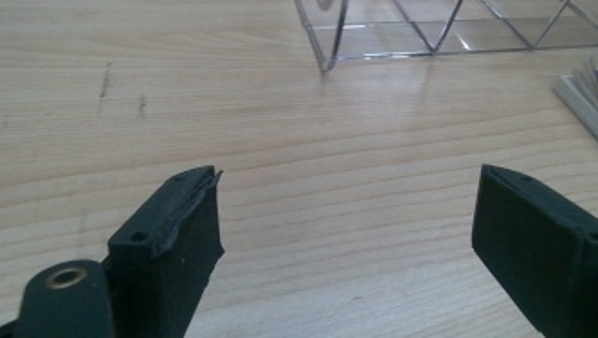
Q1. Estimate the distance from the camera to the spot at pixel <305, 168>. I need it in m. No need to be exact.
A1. approximately 0.20 m

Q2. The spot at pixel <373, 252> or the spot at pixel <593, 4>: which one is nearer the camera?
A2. the spot at pixel <373, 252>

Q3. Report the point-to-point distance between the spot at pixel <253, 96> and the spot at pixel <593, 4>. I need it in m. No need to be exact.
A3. approximately 0.32 m

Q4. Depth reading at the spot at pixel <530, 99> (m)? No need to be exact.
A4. approximately 0.24 m

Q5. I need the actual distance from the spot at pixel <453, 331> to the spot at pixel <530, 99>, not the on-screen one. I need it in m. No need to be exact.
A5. approximately 0.17 m

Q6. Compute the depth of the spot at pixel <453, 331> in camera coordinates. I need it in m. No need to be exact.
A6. approximately 0.15 m

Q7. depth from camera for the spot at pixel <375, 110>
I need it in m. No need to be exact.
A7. approximately 0.22 m

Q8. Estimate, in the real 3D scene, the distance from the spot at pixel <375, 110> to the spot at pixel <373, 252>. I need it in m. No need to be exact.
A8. approximately 0.09 m

